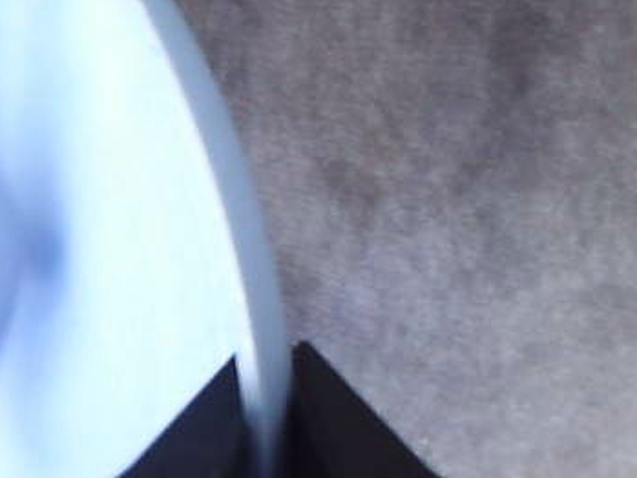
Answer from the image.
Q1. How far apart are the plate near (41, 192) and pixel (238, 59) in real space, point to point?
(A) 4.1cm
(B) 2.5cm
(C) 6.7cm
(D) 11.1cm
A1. D

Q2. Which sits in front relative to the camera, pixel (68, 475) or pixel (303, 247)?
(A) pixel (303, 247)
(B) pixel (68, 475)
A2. B

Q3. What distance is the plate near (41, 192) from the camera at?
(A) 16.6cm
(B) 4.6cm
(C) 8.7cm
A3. A

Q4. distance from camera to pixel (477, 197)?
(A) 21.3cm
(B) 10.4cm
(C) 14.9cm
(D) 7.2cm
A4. A

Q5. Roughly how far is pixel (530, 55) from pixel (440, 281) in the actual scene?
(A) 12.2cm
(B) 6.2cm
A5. B

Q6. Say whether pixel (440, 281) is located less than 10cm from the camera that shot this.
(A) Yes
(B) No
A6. B

